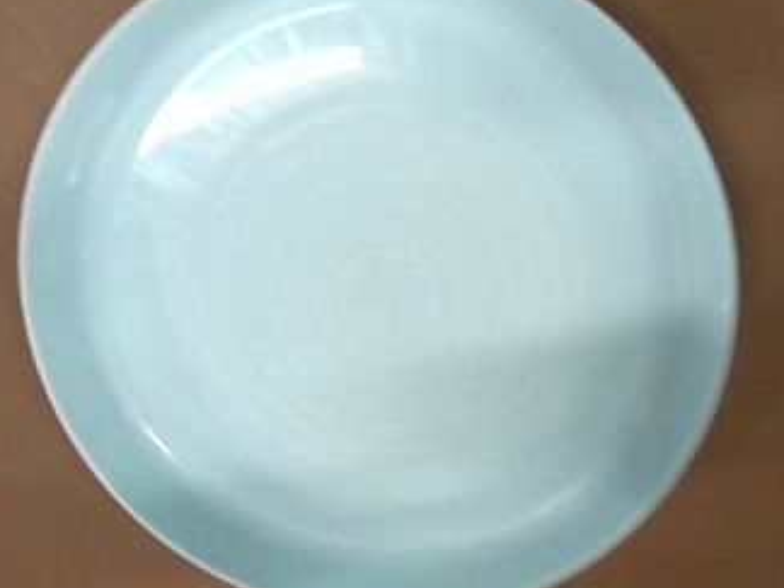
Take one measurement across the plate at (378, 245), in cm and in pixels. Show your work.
Real size ≈ 18.3 cm
Edge pixels: (20, 272), (734, 272)
Size in the image = 734 - 20 = 714 px
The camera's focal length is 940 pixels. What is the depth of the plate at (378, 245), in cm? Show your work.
Distance from the camera = focal length · real size / size in the image = 940 · 18.3 / 714 = 24.1 cm
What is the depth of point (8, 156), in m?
0.247
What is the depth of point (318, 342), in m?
0.260
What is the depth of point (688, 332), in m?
0.254
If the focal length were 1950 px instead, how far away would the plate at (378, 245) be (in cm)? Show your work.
Distance from the camera = focal length · real size / size in the image = 1950 · 18.3 / 714 = 50.0 cm
